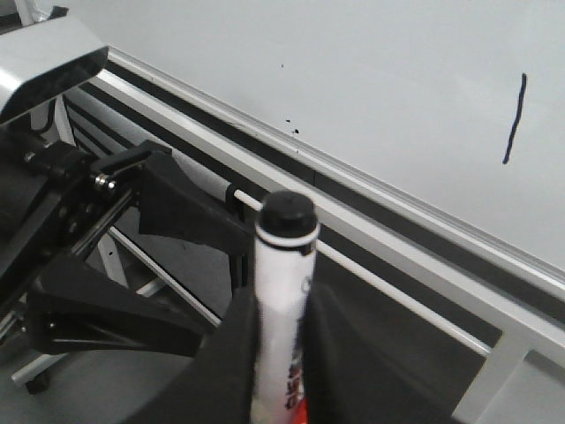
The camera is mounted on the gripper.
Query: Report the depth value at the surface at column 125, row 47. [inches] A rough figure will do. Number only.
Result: 20
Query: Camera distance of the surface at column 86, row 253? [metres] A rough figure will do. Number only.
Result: 0.23
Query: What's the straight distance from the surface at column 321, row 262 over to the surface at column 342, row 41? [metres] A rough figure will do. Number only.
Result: 0.24
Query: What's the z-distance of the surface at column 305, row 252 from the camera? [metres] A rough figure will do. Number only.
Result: 0.10
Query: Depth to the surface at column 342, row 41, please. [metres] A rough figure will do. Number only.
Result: 0.31
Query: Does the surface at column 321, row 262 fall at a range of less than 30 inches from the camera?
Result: Yes
